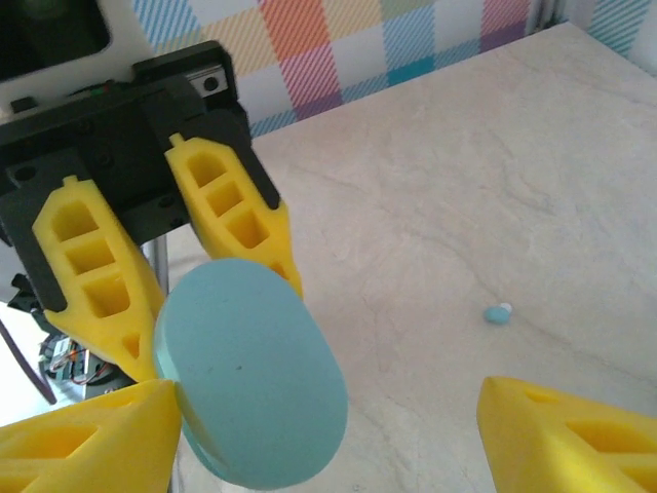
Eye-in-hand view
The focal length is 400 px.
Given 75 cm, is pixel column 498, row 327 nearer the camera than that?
Yes.

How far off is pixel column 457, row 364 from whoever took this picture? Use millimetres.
Its depth is about 389 mm.

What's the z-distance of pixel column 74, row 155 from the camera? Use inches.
I'd say 4.8 in.

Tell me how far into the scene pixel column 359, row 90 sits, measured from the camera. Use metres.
Roughly 0.712 m.

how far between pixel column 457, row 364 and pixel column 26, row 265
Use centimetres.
About 36.6 cm.

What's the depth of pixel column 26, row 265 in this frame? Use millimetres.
I'd estimate 109 mm.

